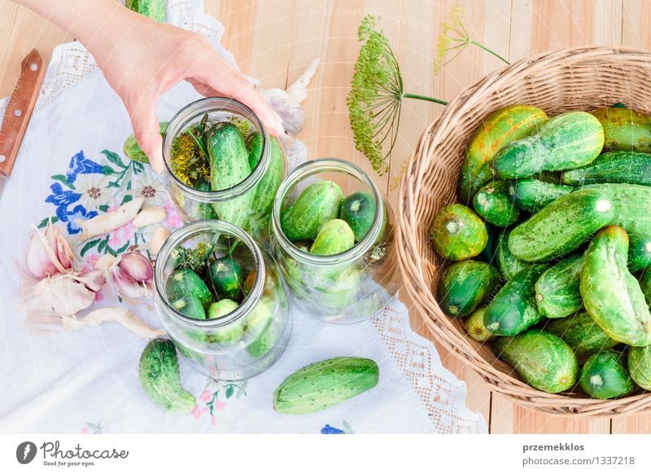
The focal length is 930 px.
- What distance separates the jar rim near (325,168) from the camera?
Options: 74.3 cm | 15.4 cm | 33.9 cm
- 74.3 cm
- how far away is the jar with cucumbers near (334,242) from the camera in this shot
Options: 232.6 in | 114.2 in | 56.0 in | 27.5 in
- 27.5 in
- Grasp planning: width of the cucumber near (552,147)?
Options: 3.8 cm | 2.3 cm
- 3.8 cm
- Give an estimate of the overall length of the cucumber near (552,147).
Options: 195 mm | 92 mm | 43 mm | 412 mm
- 92 mm
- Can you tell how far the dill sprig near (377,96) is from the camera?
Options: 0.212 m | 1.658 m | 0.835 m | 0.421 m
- 0.835 m
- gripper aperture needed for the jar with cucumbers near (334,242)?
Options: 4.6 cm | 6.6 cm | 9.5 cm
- 9.5 cm
